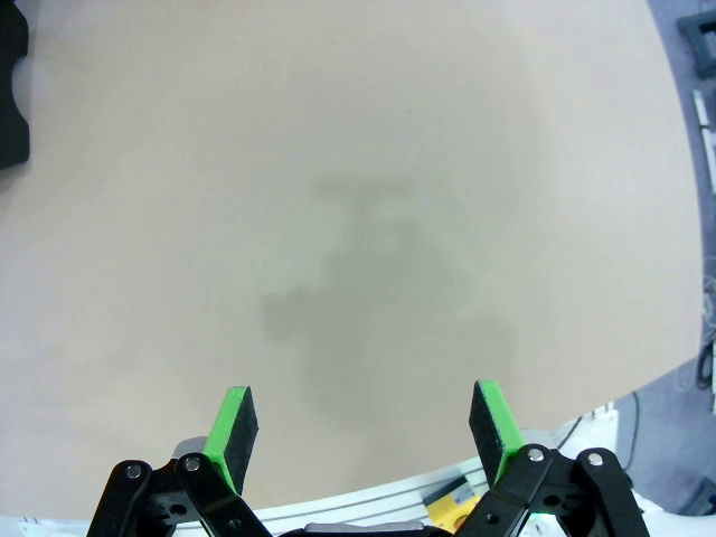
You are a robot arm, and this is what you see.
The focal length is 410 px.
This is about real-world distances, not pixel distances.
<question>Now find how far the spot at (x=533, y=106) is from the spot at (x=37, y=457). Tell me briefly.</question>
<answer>I get 25.0 in.</answer>
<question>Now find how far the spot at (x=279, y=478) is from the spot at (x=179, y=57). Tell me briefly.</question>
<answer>I get 15.6 in.</answer>
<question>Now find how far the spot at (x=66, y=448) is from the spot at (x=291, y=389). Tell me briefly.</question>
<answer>I get 10.2 in.</answer>
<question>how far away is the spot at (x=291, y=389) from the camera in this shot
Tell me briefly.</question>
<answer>The spot at (x=291, y=389) sits about 13.5 in away.</answer>
